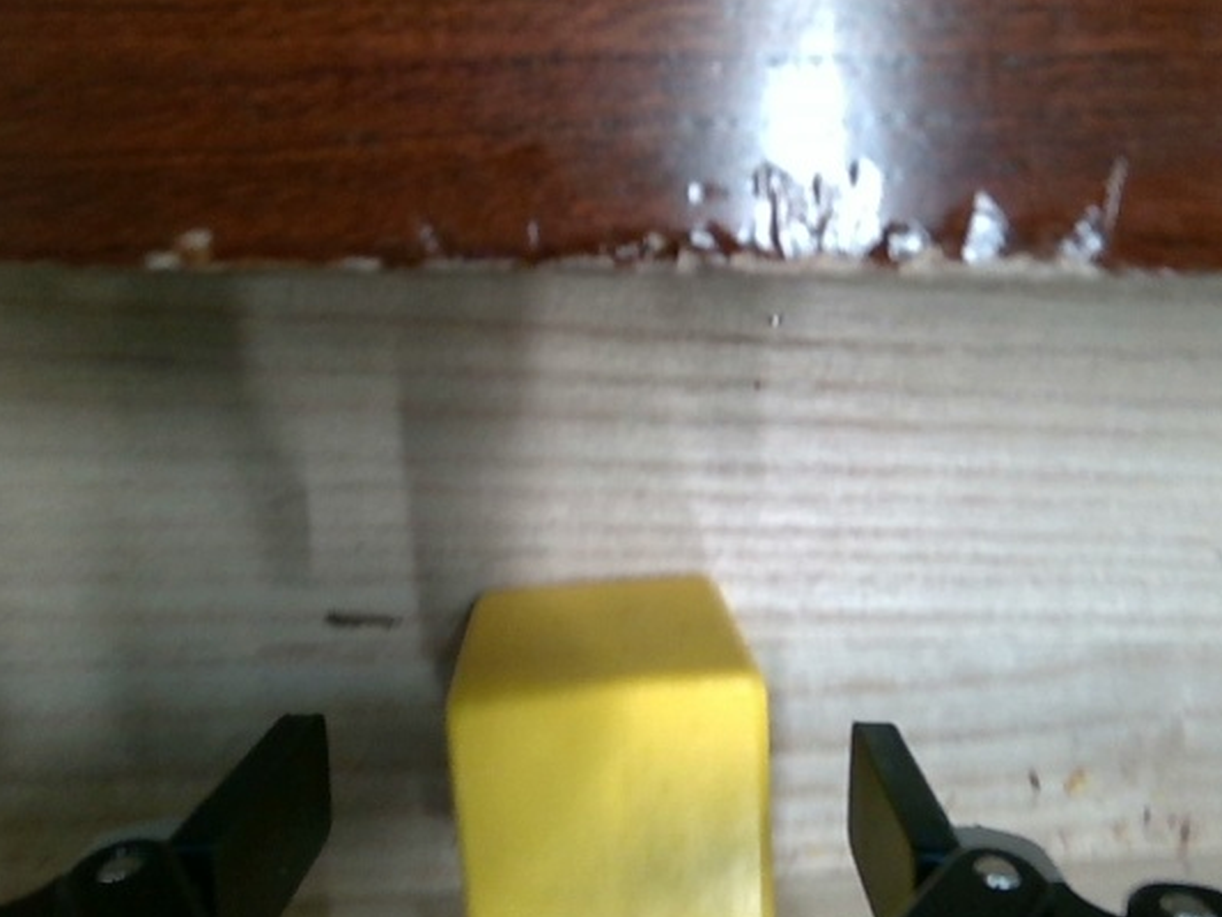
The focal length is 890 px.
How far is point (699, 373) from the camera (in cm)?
17.9
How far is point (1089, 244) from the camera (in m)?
0.092
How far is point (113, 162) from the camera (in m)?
0.082
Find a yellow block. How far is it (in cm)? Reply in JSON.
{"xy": [607, 713], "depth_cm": 13.7}
